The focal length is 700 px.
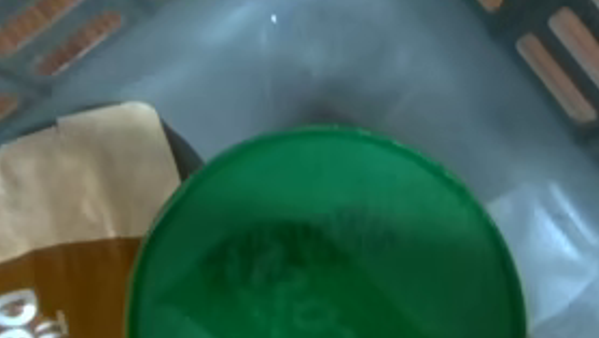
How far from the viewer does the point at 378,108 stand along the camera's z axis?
0.632 ft

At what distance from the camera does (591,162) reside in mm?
189

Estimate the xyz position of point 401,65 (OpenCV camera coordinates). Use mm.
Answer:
(28, -29, 192)

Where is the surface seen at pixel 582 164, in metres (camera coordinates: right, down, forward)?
(0.077, -0.001, 0.190)

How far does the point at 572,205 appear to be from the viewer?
0.190m

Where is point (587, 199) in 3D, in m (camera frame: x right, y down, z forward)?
(0.078, 0.008, 0.190)

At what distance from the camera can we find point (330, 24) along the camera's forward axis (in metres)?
0.194

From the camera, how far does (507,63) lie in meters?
0.190

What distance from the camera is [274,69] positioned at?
0.640ft

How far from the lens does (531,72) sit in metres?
0.189

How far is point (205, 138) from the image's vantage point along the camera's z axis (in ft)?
0.641

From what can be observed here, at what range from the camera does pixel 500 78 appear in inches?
7.50
